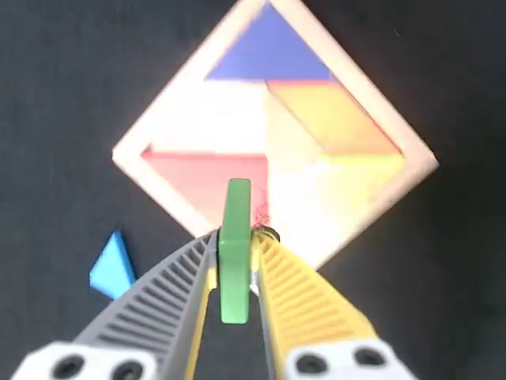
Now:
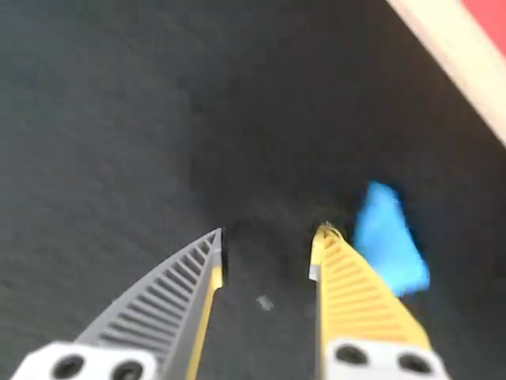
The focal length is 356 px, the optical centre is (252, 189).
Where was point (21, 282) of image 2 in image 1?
[7, 358]
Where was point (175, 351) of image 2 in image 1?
on the gripper
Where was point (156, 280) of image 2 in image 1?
on the gripper
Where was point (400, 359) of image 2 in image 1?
on the gripper
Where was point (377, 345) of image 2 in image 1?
on the gripper
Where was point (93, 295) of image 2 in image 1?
hidden
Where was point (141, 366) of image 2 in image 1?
on the gripper
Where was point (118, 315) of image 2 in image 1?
on the gripper
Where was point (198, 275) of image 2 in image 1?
on the gripper
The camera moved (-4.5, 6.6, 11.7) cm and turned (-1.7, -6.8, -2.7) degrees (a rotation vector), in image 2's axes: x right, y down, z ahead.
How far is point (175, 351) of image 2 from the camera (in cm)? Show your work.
Same point in image 1: it moves with the camera, so can't triangulate
Estimated depth ≈ 7.9 cm
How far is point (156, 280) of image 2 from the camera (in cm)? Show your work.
Same point in image 1: it moves with the camera, so can't triangulate
Estimated depth ≈ 10.0 cm
